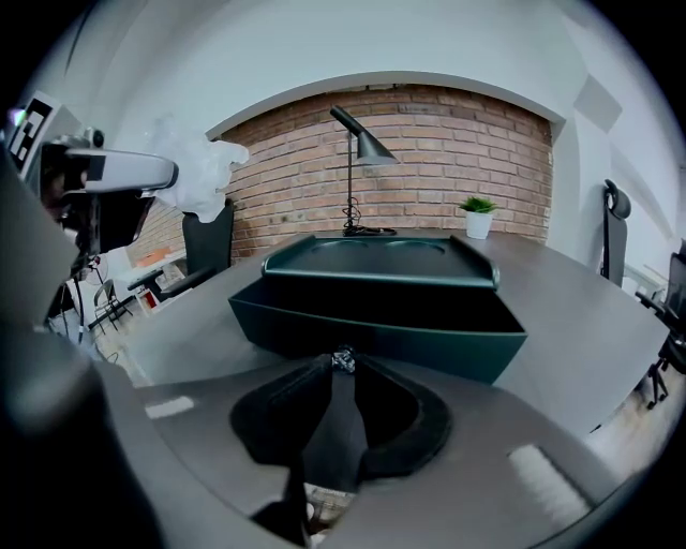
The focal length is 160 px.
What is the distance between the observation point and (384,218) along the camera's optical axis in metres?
0.752

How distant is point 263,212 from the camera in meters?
0.869

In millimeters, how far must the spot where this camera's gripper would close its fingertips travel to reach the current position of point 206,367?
160

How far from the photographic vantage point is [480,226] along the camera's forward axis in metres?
0.487

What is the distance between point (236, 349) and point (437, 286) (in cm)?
22.7

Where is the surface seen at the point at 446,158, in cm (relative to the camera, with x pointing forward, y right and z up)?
(57.0, 47.9, 52.7)

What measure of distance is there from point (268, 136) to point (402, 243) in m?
0.951

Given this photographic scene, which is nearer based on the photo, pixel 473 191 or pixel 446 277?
pixel 446 277

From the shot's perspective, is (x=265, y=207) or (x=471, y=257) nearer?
(x=471, y=257)

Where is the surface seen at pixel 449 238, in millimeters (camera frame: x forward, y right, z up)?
(223, 169, 55)

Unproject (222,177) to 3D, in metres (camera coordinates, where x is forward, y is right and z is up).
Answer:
(0.118, -0.111, 0.090)

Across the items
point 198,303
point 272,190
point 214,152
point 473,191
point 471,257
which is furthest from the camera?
point 272,190

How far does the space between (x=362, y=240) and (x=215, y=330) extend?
261mm

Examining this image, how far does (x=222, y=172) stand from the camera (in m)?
0.117

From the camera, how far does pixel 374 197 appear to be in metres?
0.721

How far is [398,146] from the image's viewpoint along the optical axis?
1.965 ft

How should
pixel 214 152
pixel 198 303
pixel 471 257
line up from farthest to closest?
pixel 198 303
pixel 471 257
pixel 214 152

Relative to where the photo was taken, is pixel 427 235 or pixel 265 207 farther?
pixel 265 207

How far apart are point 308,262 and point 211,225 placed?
0.971 meters

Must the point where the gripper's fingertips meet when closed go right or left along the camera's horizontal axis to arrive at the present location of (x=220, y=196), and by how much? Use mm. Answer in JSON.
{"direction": "left", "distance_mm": 107}

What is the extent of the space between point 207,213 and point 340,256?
0.150 metres

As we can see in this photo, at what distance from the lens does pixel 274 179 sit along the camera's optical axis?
772 mm

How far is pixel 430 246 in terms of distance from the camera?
8.26 inches

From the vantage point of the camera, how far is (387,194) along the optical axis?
0.702m

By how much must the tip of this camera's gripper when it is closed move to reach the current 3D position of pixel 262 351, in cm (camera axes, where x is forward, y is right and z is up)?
(5.9, -8.4, -3.6)

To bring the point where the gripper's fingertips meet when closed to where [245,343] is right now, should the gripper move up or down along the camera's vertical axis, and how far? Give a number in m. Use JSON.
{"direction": "down", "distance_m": 0.033}

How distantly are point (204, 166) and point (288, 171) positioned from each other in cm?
78.3
